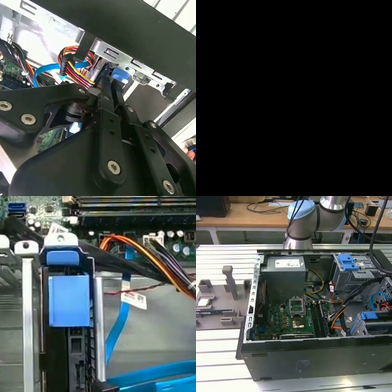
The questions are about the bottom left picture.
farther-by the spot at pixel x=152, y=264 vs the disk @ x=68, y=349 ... 9.9 centimeters
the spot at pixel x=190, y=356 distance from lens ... 33.5 centimeters
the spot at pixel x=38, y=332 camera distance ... 17.0 centimeters
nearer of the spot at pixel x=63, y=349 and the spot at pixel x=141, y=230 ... the spot at pixel x=63, y=349
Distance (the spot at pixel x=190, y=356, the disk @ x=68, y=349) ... 19.9 centimeters
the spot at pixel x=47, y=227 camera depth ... 31.1 centimeters
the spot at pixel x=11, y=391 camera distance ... 30.8 centimeters
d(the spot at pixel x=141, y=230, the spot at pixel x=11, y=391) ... 19.6 centimeters
